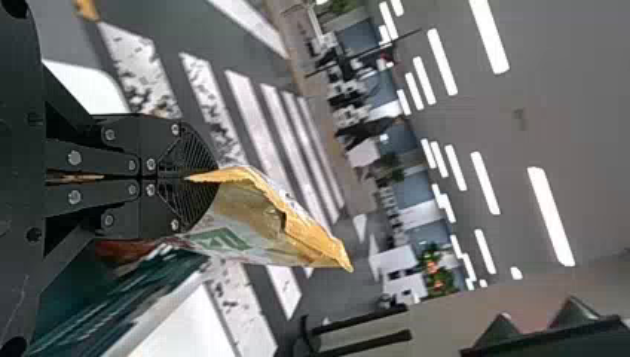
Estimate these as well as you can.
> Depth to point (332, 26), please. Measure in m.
Around 14.030 m
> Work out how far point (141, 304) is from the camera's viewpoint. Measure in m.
Around 0.331 m
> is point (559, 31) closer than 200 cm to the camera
Nope
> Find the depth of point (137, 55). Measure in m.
Around 1.926 m
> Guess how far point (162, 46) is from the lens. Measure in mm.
Around 2228 mm
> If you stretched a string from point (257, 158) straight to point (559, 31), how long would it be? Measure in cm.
Around 273.0 cm
